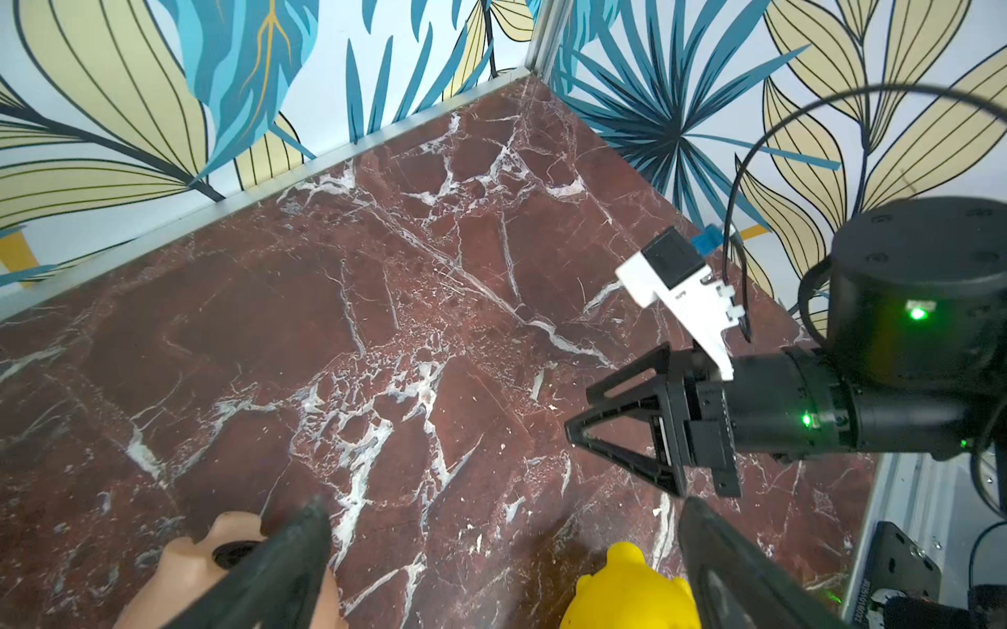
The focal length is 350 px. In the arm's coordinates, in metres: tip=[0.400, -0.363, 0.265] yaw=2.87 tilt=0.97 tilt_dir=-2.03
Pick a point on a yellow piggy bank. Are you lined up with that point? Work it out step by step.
Yellow piggy bank: at (633, 594)
Going straight down, the gripper lands at: (431, 508)
Error right in the image ≈ 0.134 m
Error up in the image ≈ -0.049 m
Image right, in the arm's axes = (cos(yaw), sin(yaw)) = (cos(2.87), sin(2.87)) = (-0.963, 0.268)
Image up, in the arm's axes = (-sin(yaw), cos(yaw)) = (-0.268, -0.963)
Move = error right × image right + error up × image up = 0.134 × (-0.963, 0.268) + (-0.049) × (-0.268, -0.963) = (-0.116, 0.083) m
Goal = tip + move = (0.400, -0.363) + (-0.116, 0.083) = (0.284, -0.280) m
Distance to move = √((-0.116)² + 0.083²) = 0.143 m
Lined up (within 0.02 m)? 0.143 ≥ 0.02, so no
